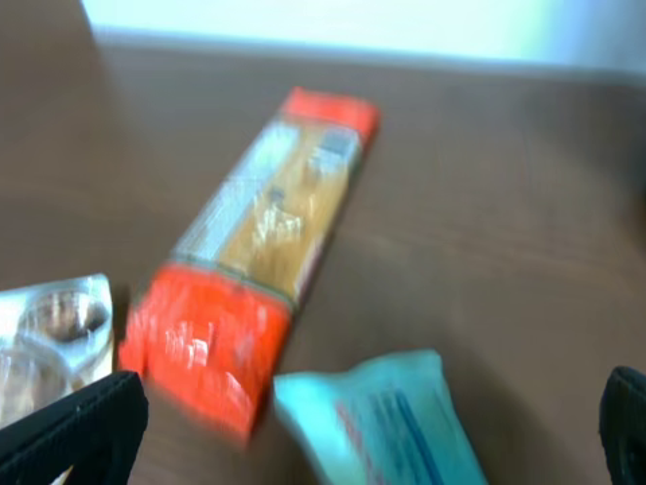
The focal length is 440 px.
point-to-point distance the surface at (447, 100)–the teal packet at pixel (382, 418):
373mm
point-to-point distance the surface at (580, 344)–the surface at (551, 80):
364mm
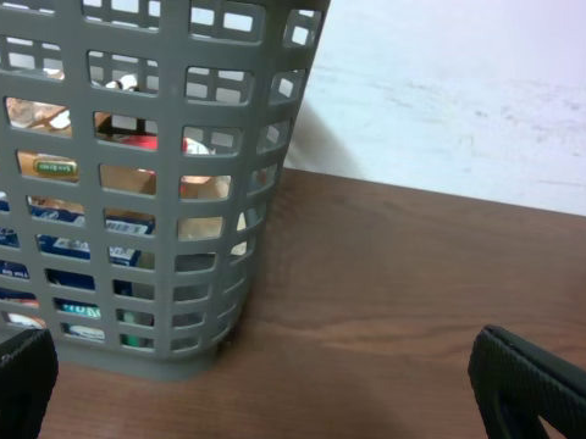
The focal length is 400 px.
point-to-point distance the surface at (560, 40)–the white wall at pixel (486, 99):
104mm
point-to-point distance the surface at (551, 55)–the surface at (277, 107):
532mm
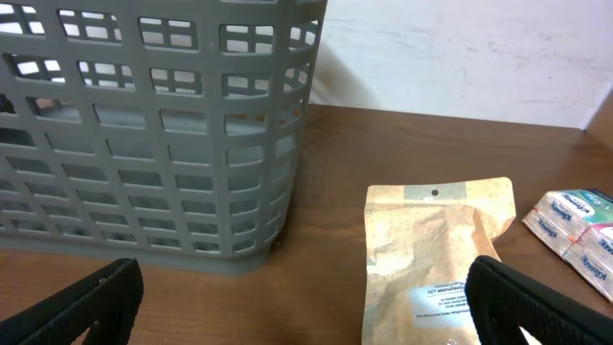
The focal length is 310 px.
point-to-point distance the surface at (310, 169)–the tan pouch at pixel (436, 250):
202mm
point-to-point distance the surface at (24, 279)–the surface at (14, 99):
181mm
